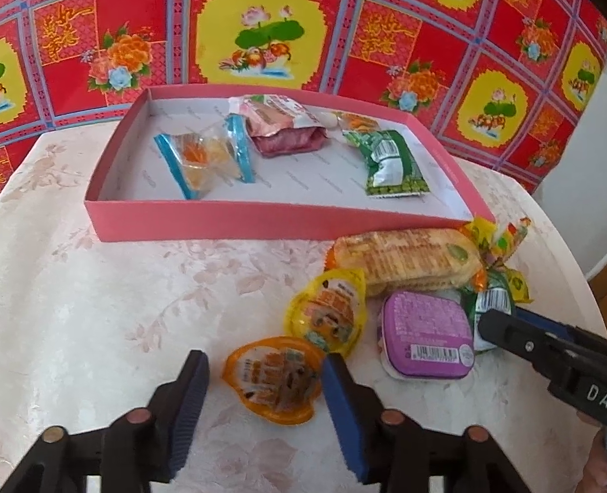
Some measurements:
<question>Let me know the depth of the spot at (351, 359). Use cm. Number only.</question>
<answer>13.8</answer>
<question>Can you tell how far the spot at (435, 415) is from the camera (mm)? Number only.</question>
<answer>128</answer>
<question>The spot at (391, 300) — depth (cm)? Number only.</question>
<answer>15.0</answer>
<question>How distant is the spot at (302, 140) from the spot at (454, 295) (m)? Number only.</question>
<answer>0.161</answer>
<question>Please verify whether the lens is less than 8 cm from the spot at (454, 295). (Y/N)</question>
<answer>N</answer>
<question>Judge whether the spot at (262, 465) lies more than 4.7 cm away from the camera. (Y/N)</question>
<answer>Y</answer>
